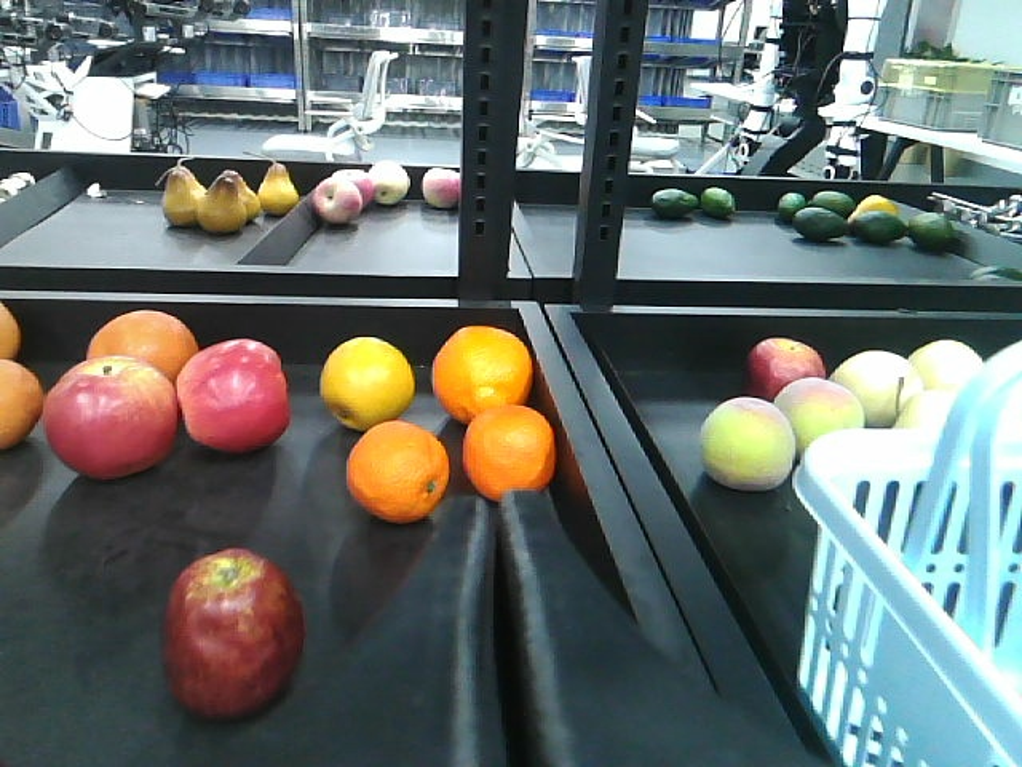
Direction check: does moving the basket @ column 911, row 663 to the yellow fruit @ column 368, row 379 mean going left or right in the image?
left

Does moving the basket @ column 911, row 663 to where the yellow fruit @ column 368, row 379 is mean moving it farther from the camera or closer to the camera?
farther

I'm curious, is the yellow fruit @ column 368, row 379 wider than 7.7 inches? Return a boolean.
false

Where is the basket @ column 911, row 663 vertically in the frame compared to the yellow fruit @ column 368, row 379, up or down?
down

